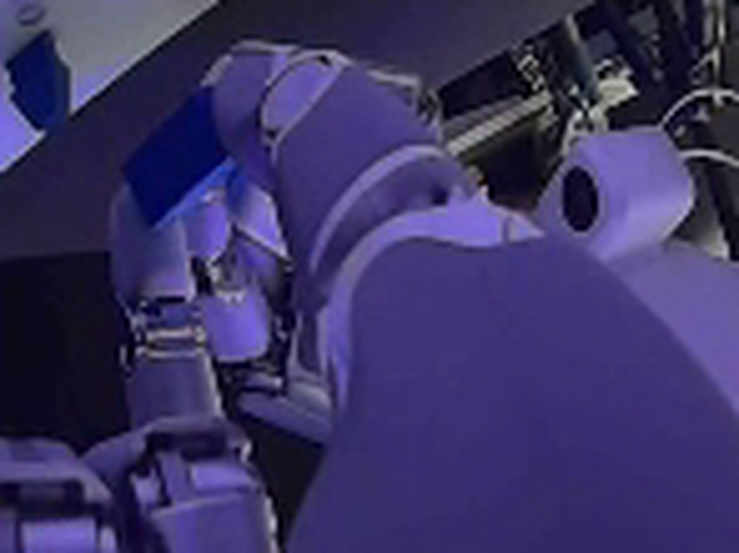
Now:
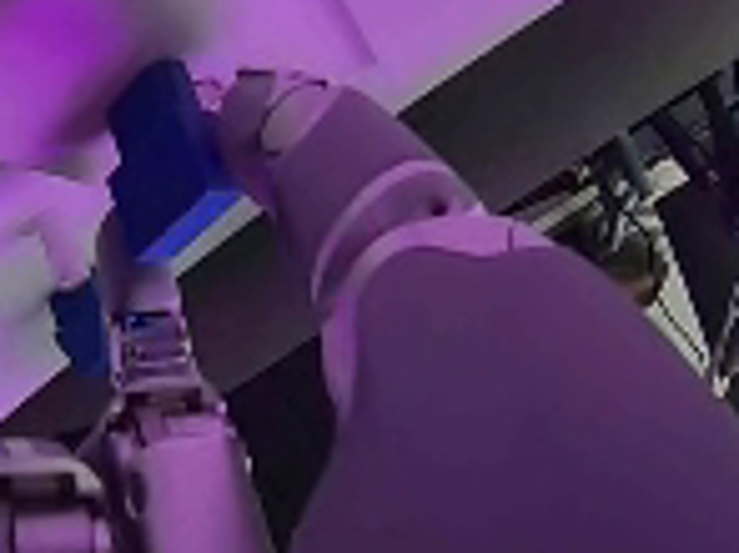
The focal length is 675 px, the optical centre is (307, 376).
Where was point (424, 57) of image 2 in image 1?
out of view
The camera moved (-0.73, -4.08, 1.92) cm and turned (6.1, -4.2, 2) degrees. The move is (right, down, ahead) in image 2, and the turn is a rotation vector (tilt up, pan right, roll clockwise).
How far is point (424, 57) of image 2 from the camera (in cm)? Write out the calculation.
In image 1: out of view, so can't triangulate
Depth: about 19.2 cm
